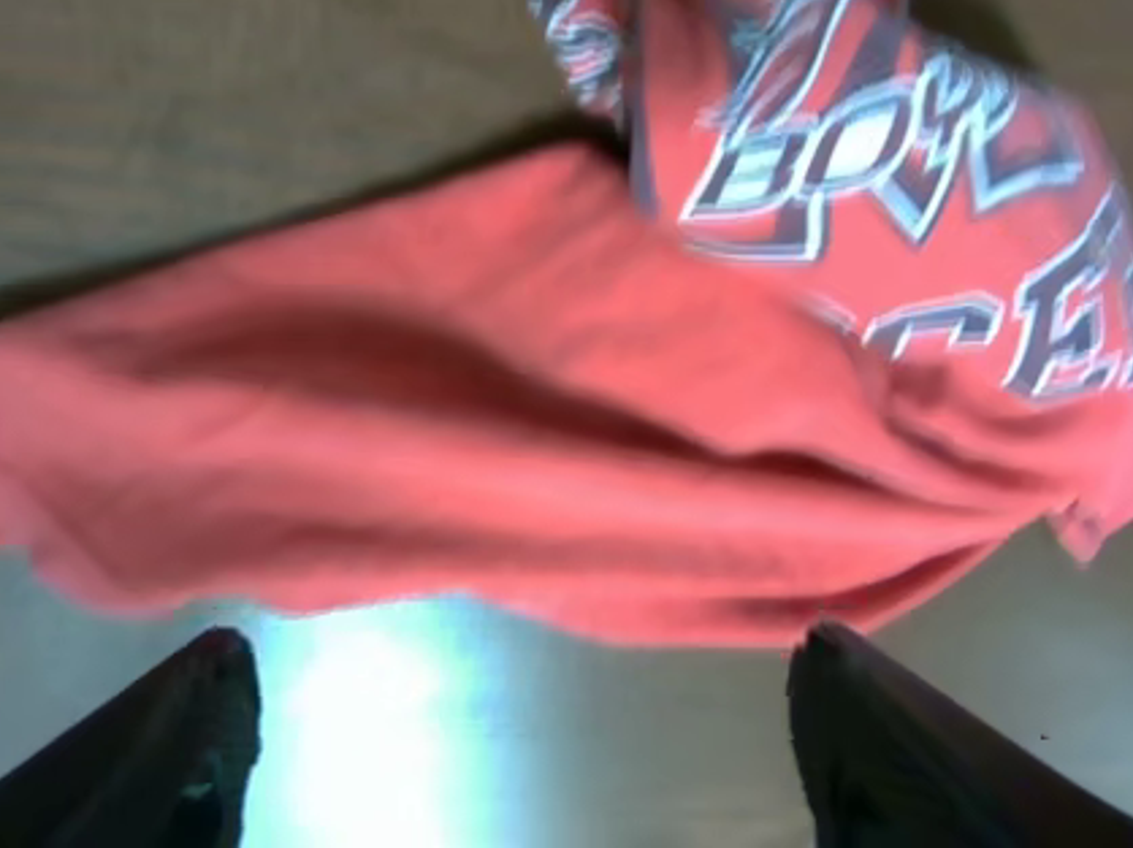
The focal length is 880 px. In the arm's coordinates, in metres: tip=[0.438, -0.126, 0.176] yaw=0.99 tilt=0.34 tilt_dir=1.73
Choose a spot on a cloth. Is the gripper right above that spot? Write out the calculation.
Cloth: pixel (687, 424)
Going straight down, the gripper lands at: (372, 339)
Error right in the picture ≈ 0.094 m
Error up in the picture ≈ -0.027 m
Picture right, in the arm's axes = (cos(yaw), sin(yaw)) = (cos(0.99), sin(0.99)) = (0.549, 0.836)
Picture up, in the arm's axes = (-sin(yaw), cos(yaw)) = (-0.836, 0.549)
Move = error right · picture right + error up · picture up = 0.094 · (0.549, 0.836) + (-0.027) · (-0.836, 0.549) = (0.074, 0.064) m
Target = tip + move = (0.438, -0.126) + (0.074, 0.064) = (0.512, -0.062) m
Distance to move = √(0.074² + 0.064²) = 0.098 m
Lined up (within 0.02 m)? 0.098 ≥ 0.02, so no
